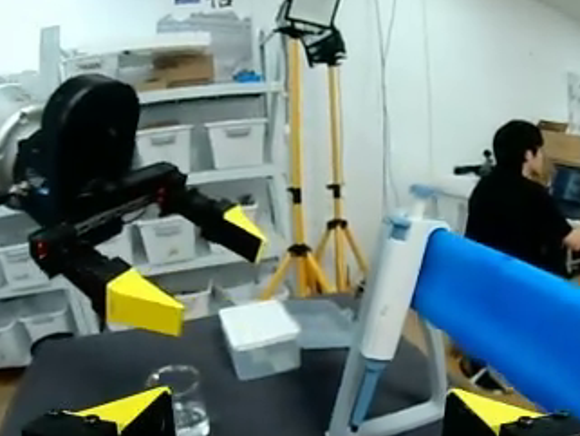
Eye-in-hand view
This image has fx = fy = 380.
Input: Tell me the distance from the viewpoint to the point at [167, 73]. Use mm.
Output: 1883 millimetres, roughly.
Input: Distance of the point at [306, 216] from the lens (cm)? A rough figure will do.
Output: Maybe 248 centimetres.
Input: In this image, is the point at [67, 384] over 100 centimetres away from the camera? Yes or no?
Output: No
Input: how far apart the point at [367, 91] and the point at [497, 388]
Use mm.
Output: That's roughly 2014 millimetres.
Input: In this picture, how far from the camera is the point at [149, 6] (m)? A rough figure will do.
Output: About 2.01 metres from the camera.
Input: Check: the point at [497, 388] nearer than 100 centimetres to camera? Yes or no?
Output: No
